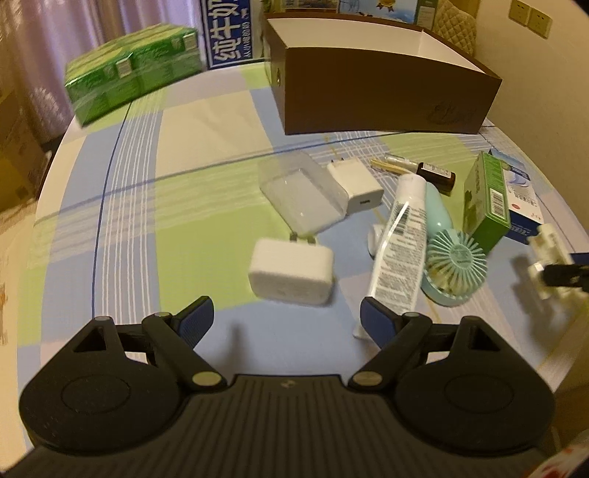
Q1. How wide is the white plug seen at (287, 271), for grasping purposes?
[A] 0.095 metres [B] 0.055 metres
A1. [B]

Q2. Hey, which is nearer the camera, the brown box seen at (340, 72) or the white plug seen at (287, 271)?
[A] the brown box [B] the white plug
A2. [B]

